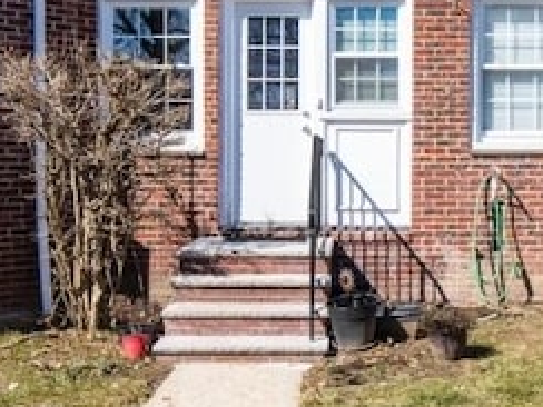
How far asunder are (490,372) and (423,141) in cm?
276

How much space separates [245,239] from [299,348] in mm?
1822

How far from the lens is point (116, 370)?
23.0ft

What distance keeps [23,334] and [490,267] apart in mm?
4338

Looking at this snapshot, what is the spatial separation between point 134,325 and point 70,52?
8.78 feet

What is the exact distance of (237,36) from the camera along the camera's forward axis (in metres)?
8.97

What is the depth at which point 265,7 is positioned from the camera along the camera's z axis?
29.3 ft

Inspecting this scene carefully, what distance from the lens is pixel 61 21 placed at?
28.6 ft

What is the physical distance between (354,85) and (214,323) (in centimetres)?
284

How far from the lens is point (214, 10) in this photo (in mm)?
8844

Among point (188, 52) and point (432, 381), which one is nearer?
point (432, 381)

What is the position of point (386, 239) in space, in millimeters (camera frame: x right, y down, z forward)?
(1116, 336, 8991)

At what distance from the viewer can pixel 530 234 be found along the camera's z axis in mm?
8879

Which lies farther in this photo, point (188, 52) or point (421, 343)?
point (188, 52)

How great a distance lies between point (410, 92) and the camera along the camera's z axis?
8811mm

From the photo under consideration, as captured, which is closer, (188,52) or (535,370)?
(535,370)

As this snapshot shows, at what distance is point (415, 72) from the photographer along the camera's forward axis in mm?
8765

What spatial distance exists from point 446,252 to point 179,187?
105 inches

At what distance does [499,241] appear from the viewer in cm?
885

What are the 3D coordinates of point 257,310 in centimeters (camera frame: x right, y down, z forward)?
(-11, 85, 757)

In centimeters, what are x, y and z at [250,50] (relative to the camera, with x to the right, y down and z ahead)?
(-21, -152, 898)
